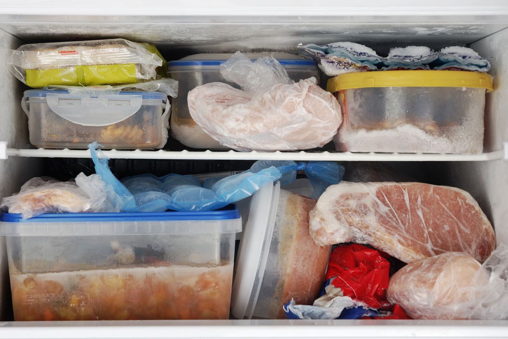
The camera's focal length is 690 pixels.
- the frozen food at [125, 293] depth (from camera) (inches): 27.8
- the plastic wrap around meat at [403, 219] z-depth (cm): 73.3
